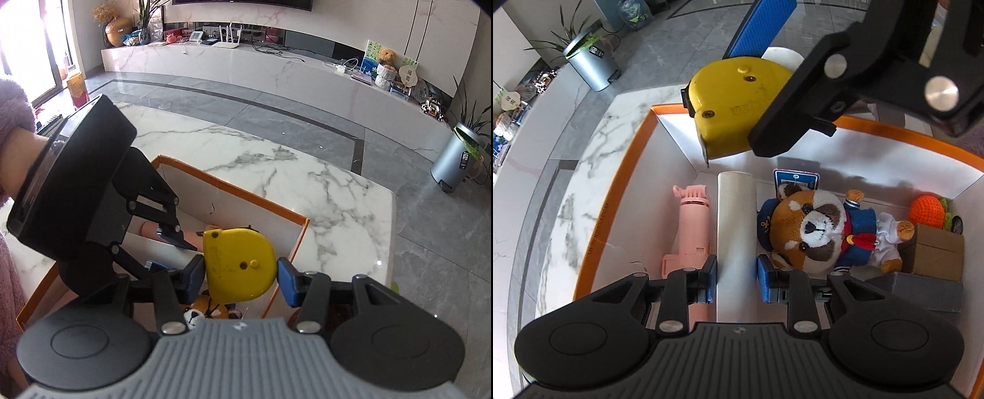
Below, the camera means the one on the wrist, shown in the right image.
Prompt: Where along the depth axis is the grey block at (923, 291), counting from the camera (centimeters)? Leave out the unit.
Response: 10.4

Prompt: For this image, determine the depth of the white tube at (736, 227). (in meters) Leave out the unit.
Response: 0.138

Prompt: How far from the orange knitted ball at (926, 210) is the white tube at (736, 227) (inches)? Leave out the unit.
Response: 6.5

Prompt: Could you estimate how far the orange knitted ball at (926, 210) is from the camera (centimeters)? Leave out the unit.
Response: 15.2

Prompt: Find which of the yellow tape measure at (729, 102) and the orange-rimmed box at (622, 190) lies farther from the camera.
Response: orange-rimmed box

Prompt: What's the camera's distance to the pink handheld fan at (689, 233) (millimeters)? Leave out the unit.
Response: 206

